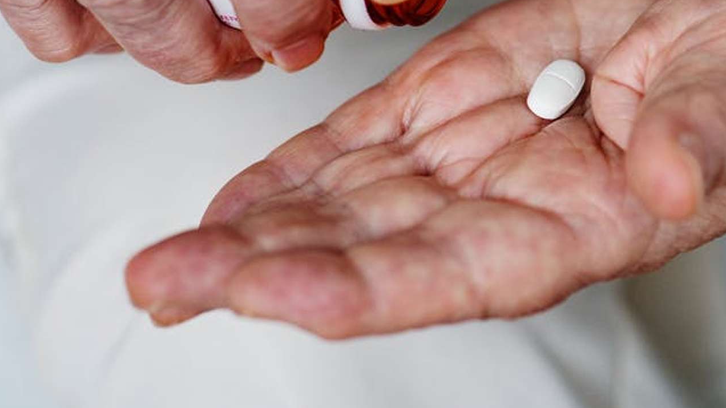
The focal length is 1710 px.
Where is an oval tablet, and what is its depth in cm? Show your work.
Position in the image: (556, 89)
Edge pixels: (535, 114), (577, 63)
Apparent size = sqrt((577 - 535)^2 + (114 - 63)^2) = 66 px
Real size: about 1.3 cm
Depth = focal length * real size / apparent size = 1710 * 1.3 / 66 = 33.7 cm
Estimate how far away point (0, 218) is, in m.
0.388
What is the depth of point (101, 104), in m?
0.386
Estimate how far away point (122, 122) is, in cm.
38.2
